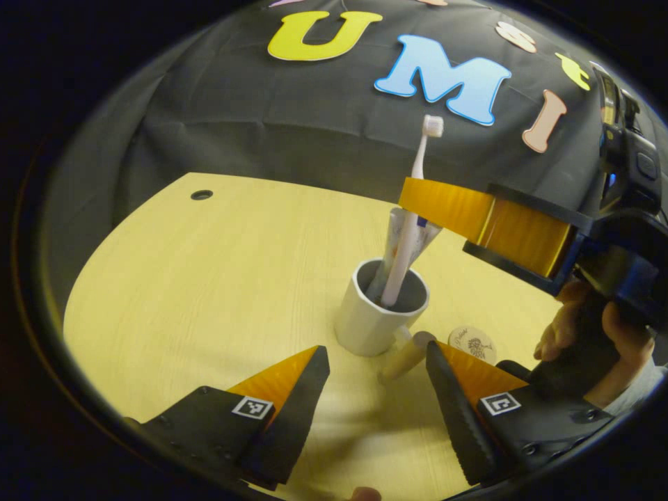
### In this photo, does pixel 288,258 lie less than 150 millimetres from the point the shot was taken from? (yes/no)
No.

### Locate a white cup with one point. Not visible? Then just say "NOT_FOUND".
375,316

